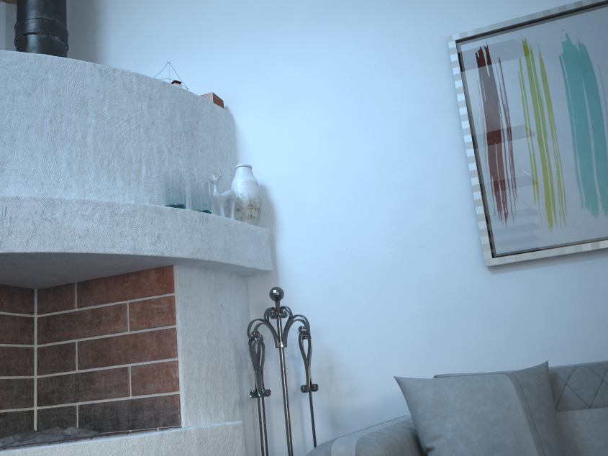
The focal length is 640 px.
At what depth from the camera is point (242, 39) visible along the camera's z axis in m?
3.70

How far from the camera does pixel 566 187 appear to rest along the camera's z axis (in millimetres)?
2865

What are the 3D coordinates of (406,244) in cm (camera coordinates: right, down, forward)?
(50, 8, 311)

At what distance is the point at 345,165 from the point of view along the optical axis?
130 inches

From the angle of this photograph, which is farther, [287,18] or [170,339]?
[287,18]

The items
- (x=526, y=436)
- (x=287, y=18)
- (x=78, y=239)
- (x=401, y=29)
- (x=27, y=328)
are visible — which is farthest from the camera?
(x=287, y=18)

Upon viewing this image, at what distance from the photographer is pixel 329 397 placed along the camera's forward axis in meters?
3.09

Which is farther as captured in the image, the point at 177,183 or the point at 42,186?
the point at 177,183

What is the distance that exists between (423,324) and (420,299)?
12 centimetres

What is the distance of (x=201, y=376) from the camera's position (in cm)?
288

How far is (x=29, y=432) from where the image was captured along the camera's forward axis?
2696 millimetres

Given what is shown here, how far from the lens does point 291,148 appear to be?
3.44 meters

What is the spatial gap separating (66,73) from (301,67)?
1247 mm

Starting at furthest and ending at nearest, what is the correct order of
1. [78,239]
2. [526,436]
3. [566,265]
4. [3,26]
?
[3,26], [566,265], [78,239], [526,436]

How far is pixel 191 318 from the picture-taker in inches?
114

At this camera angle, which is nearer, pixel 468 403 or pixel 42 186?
pixel 468 403

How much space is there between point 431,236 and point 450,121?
59 centimetres

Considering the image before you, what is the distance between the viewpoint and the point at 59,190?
2.71 meters

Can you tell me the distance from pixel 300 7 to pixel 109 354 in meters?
2.12

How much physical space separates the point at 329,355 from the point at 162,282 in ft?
2.90

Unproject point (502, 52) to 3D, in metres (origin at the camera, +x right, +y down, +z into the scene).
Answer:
(0.97, -0.85, 3.10)

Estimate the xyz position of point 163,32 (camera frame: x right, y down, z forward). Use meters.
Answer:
(-0.85, -1.19, 3.92)

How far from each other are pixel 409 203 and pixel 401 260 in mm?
289
